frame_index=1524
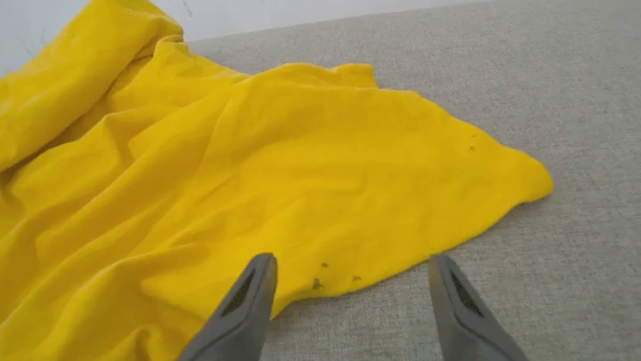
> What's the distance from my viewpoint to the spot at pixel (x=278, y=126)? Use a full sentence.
The camera is separated from the spot at pixel (x=278, y=126) by 184 millimeters.
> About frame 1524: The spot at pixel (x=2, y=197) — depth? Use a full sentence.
The distance between the lens and the spot at pixel (x=2, y=197) is 201 millimeters.
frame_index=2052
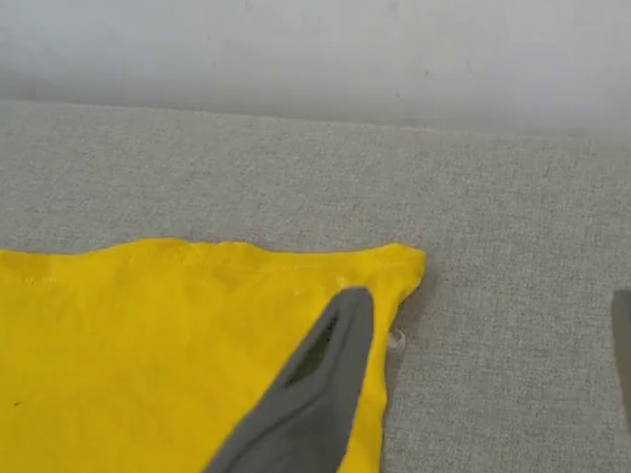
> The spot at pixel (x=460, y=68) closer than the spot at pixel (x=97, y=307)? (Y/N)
N
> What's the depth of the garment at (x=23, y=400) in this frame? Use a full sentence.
The distance from the camera to the garment at (x=23, y=400) is 309 millimeters.
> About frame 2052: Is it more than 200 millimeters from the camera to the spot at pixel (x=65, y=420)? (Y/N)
Y
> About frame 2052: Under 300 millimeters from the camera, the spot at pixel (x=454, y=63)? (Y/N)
N
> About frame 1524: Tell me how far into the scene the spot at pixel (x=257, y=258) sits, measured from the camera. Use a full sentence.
The spot at pixel (x=257, y=258) is at a depth of 99 millimeters.
